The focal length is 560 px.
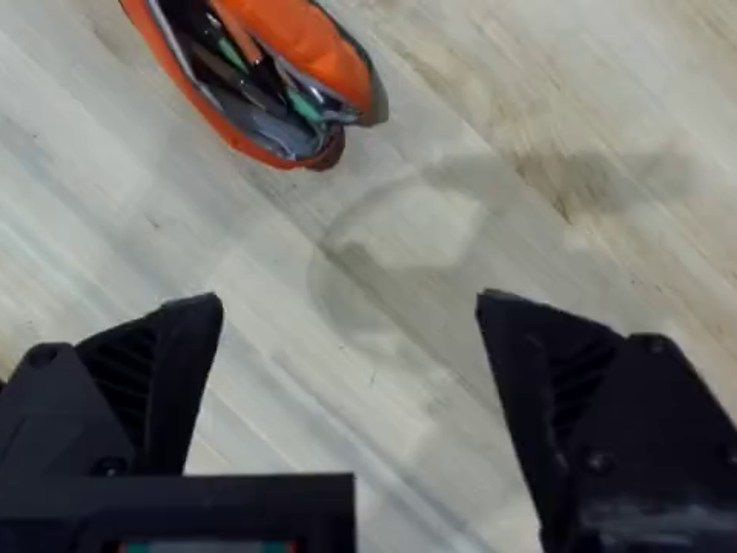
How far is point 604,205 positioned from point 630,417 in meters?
0.309

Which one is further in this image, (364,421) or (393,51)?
(364,421)

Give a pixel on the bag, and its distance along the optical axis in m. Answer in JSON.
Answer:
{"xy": [255, 77], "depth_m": 0.359}

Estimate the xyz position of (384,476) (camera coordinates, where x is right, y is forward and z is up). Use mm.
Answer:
(12, 447, -158)

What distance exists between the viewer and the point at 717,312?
39.7 cm

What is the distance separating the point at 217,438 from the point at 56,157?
0.829 feet

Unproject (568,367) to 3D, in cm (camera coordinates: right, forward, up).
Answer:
(4.4, 12.7, -2.0)

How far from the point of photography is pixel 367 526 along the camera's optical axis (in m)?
0.457

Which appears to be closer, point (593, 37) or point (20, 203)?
point (593, 37)

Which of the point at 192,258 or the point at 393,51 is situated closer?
the point at 393,51

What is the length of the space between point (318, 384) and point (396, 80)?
23.1 cm

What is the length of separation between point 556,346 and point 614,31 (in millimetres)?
311

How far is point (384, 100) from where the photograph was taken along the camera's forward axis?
0.385 m

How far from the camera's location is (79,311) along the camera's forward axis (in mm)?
441

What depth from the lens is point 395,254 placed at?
0.408 metres

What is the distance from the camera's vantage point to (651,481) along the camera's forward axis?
0.096 m

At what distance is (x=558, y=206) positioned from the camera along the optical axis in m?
0.391

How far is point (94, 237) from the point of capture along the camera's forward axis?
42.7 cm
